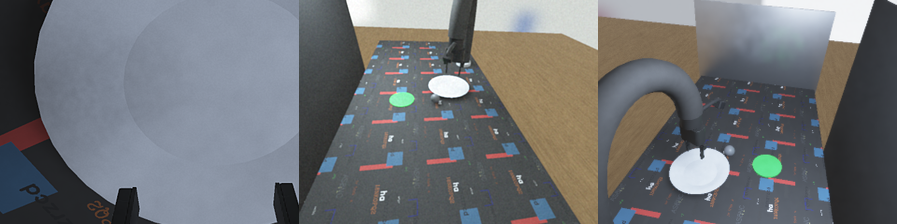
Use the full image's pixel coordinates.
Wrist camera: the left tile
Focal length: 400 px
Along its own axes, the gripper should go toward the plate by 0.011 metres right and 0.015 metres up.
For the fingertips to be even with the plate, the arm must advance 0.078 metres.
